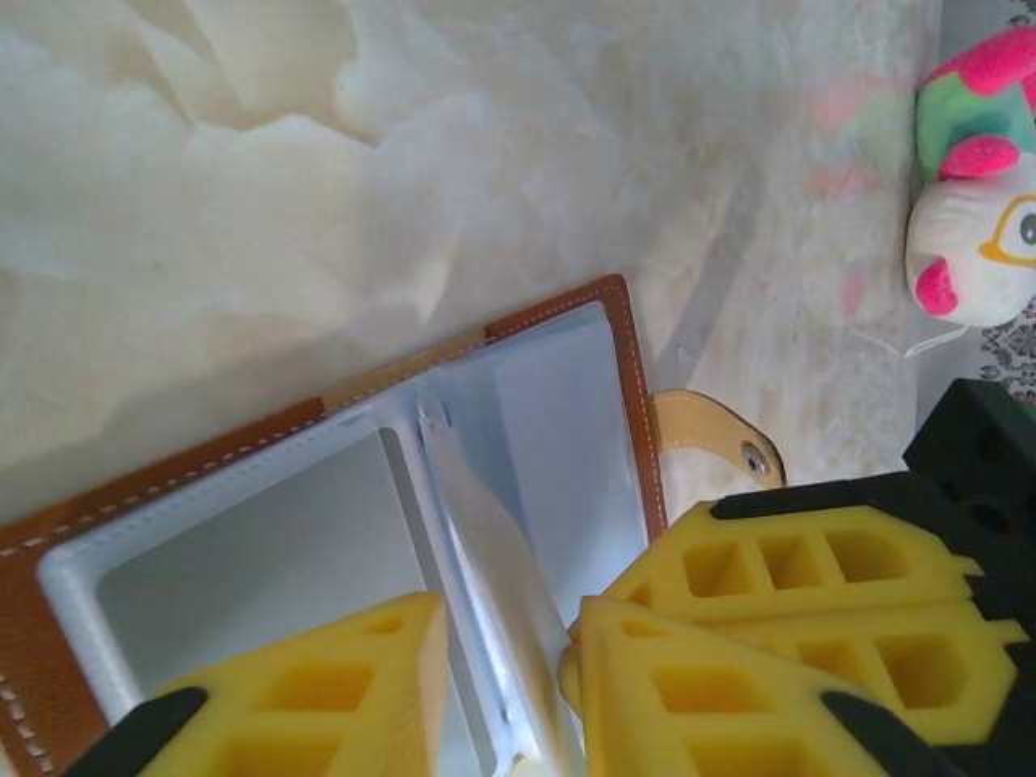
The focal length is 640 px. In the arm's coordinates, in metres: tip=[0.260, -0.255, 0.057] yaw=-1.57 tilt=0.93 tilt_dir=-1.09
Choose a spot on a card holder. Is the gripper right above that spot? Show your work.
Card holder: pixel (559, 405)
Where the gripper would land: (358, 568)
Gap right in the picture ≈ 0.059 m
Gap up in the picture ≈ 0.026 m
Picture right, in the arm's axes = (cos(yaw), sin(yaw)) = (cos(-1.57), sin(-1.57)) = (0.001, -1.000)
Picture up, in the arm's axes = (-sin(yaw), cos(yaw)) = (1.000, 0.001)
Move = gap right · picture right + gap up · picture up = 0.059 · (0.001, -1.000) + 0.026 · (1.000, 0.001) = (0.026, -0.059) m
Target = tip + move = (0.260, -0.255) + (0.026, -0.059) = (0.286, -0.314) m
Length of the move = √(0.026² + (-0.059)²) = 0.064 m
Lined up (within 0.02 m)? 0.064 ≥ 0.02, so no
